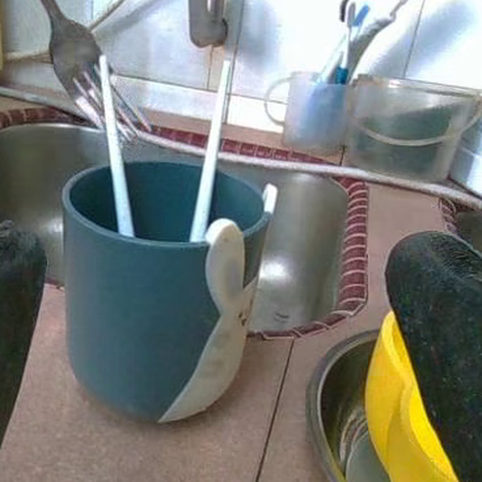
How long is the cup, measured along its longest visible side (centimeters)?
11.4 centimetres

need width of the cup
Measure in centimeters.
7.4 centimetres

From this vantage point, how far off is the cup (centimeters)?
18.6 centimetres

